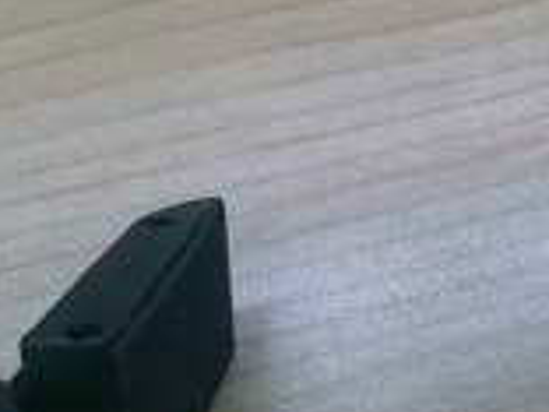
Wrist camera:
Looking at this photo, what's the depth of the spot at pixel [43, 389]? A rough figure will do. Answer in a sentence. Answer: The spot at pixel [43, 389] has a depth from the camera of 7cm.
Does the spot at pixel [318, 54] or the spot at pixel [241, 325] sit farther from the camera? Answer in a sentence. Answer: Given the spot at pixel [318, 54] and the spot at pixel [241, 325], the farther one from the lens is the spot at pixel [318, 54].
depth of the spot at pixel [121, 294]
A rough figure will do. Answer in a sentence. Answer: Relative to the camera, the spot at pixel [121, 294] sits at a depth of 8cm.
